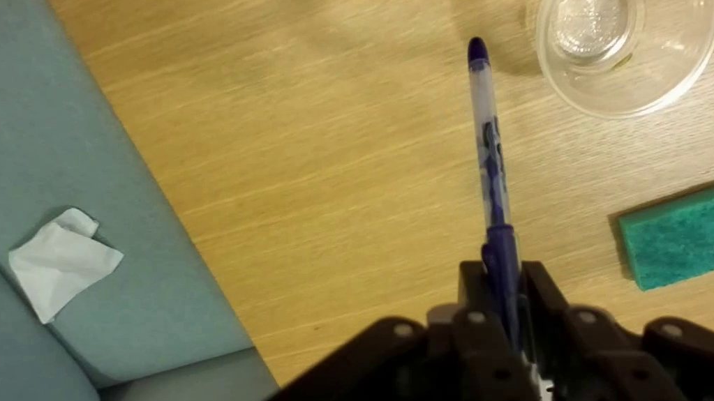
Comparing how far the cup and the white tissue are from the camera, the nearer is the cup.
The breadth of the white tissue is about 100 mm.
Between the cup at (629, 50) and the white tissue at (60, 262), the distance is 739 mm.
